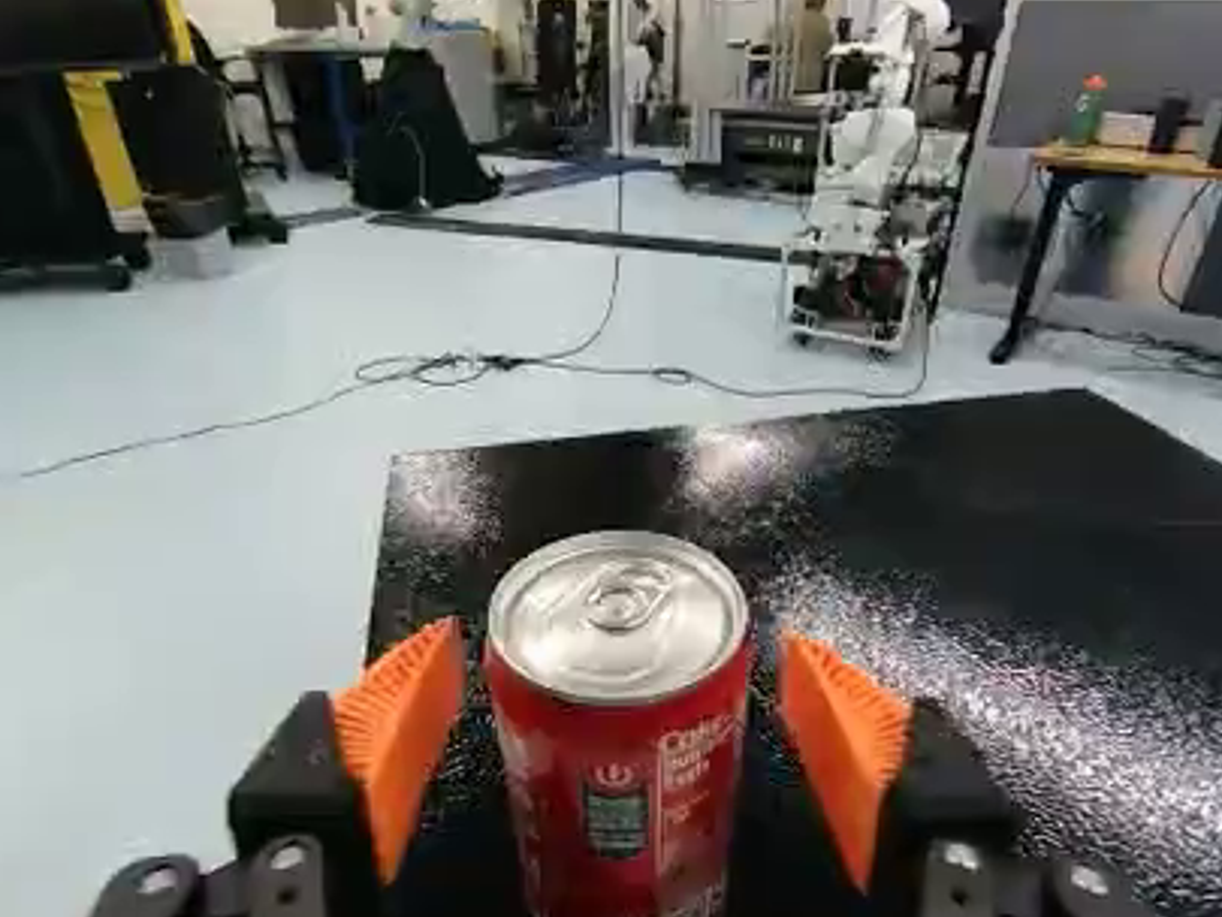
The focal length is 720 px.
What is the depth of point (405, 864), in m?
0.231
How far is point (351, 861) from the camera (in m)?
0.125
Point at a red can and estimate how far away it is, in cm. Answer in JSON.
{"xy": [617, 628], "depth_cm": 16.7}
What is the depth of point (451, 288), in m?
3.485
